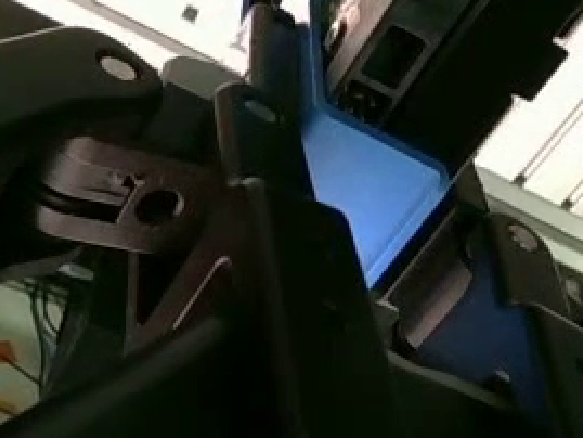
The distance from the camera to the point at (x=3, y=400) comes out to 1.612 m.
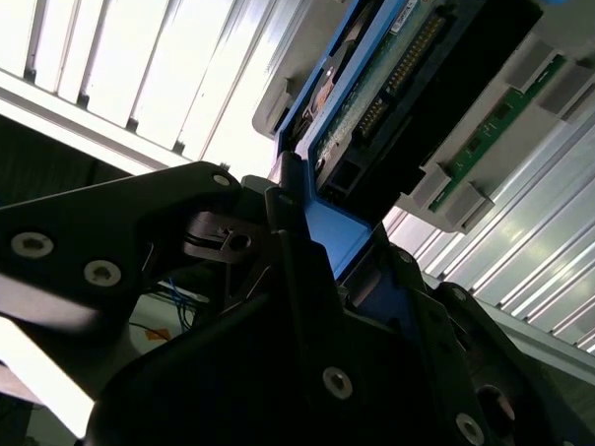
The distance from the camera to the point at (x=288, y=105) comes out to 0.289 m.
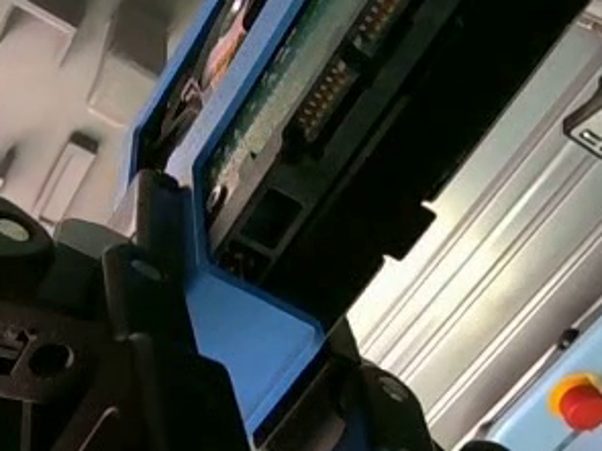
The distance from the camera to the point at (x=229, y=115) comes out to 0.163 m.
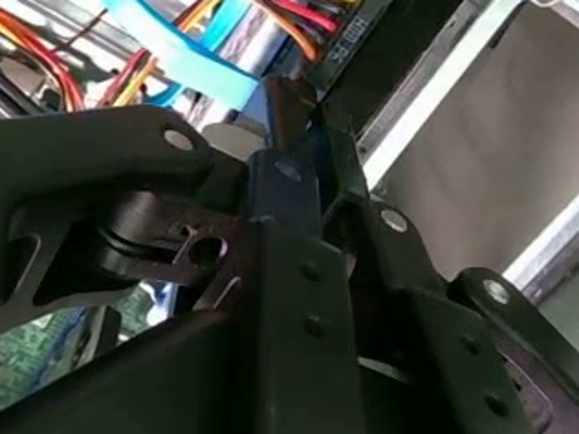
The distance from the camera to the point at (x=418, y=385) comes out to 0.092 m.
